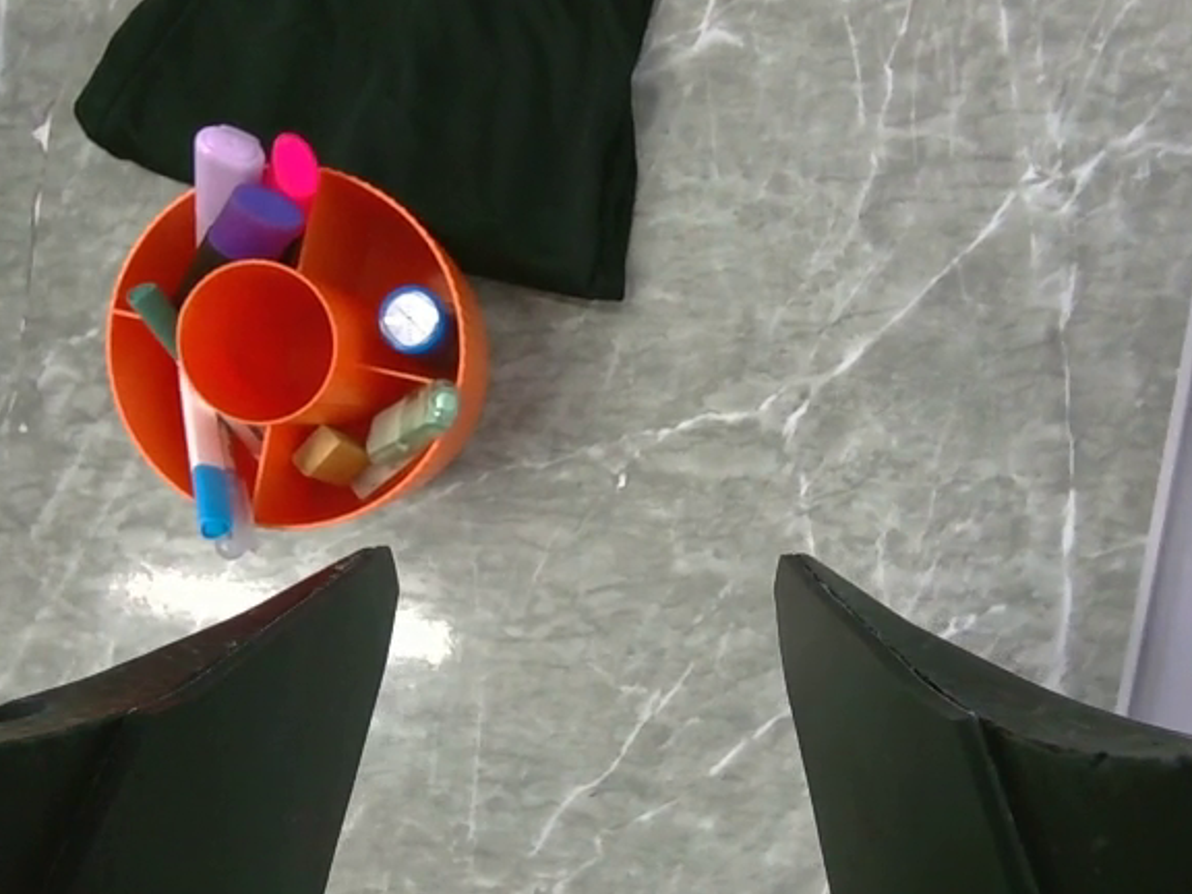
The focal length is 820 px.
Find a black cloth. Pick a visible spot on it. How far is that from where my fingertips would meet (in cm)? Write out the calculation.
Where the fingertips would meet: pixel (579, 571), depth ~ 14.9 cm
Black cloth: pixel (472, 96), depth ~ 39.0 cm
Forward = object depth - fingertip depth = 39.0 - 14.9 = 24.1 cm
Right of the fingertips ~ -6.0 cm
Down from the fingertips ~ -19.8 cm
Total distance = sqrt(forward**2 + right**2 + down**2) = sqrt(24.1**2 + (-6.0)**2 + (-19.8)**2) = 31.8 cm
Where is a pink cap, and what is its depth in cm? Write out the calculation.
Pixel: (292, 168)
Edges: (287, 197), (302, 138)
Apparent size = sqrt((302 - 287)**2 + (197 - 138)**2) = 61 px
Real size ~ 2.4 cm
Depth = focal length * real size / apparent size = 820 * 2.4 / 61 = 32.3 cm
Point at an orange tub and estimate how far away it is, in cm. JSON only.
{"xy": [301, 361], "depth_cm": 35.6}
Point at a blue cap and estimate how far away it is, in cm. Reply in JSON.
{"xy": [259, 220], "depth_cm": 29.6}
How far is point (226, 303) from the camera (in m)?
0.317
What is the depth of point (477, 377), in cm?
37.1
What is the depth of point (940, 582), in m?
0.404
